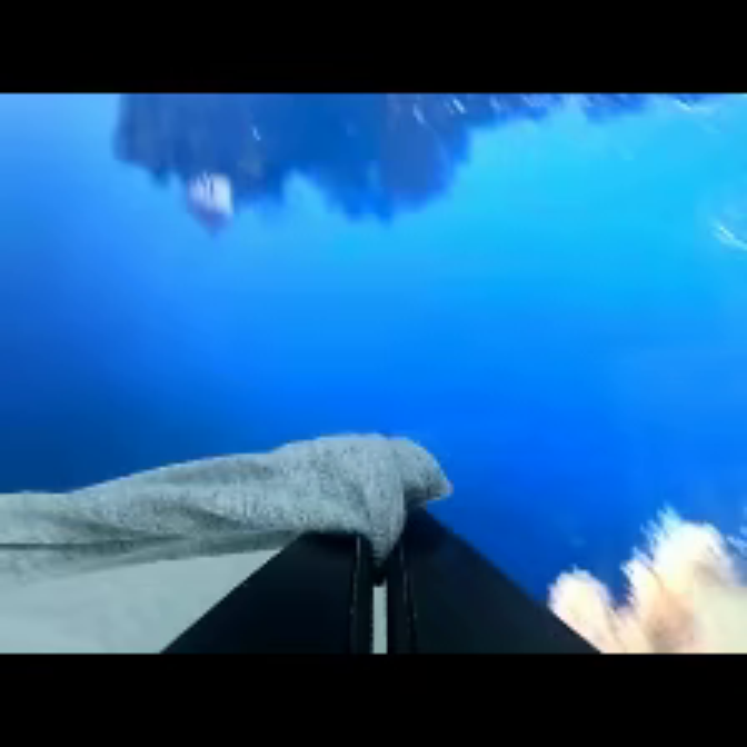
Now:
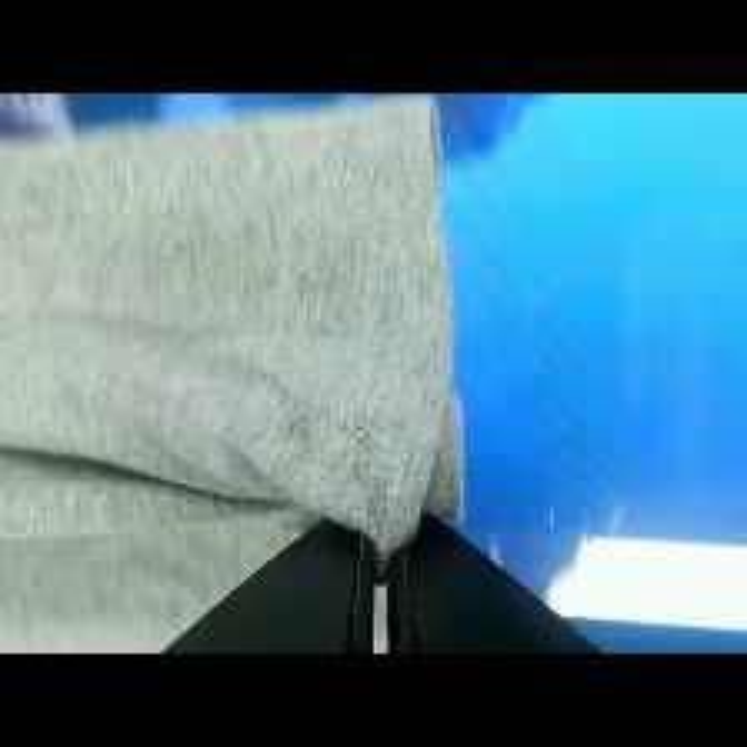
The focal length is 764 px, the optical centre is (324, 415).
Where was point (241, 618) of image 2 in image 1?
on the gripper
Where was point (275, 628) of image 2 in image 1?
on the gripper
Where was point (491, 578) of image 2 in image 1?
on the gripper
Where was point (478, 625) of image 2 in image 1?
on the gripper
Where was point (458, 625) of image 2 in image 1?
on the gripper
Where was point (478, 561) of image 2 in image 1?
on the gripper
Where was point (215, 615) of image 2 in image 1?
on the gripper
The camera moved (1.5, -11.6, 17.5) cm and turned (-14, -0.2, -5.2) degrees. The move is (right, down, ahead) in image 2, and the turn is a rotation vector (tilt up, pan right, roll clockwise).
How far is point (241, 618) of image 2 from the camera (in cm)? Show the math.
In image 1: it moves with the camera, so can't triangulate
Estimated depth ≈ 11.2 cm
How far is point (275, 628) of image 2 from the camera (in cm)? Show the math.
In image 1: it moves with the camera, so can't triangulate
Estimated depth ≈ 10.9 cm
